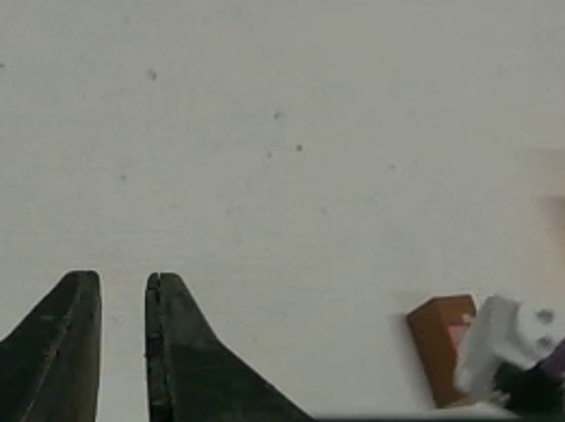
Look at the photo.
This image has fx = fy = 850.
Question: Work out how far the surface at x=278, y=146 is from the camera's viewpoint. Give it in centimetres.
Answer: Roughly 54 centimetres.

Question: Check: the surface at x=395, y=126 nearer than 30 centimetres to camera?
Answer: No.

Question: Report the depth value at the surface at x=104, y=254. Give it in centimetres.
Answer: Roughly 45 centimetres.

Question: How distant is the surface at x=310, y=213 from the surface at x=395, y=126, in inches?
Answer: Roughly 4 inches.

